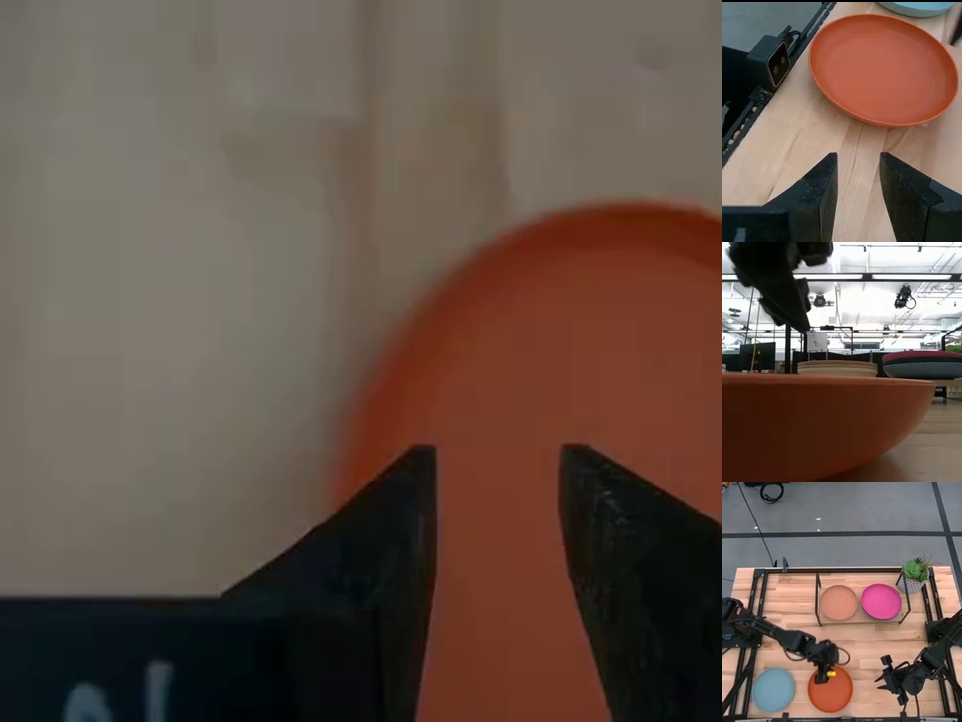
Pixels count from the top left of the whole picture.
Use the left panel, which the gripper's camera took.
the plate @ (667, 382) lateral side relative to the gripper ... right
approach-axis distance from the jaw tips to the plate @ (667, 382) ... 10 centimeters
